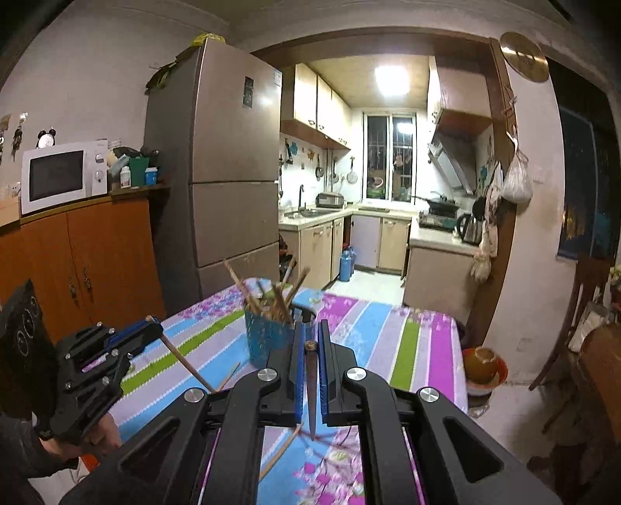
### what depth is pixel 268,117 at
42.4 inches

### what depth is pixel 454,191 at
86.9 inches

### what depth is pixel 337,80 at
81.6 inches

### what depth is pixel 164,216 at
38.9 inches

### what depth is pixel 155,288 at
38.5 inches

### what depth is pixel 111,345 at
5.5 inches

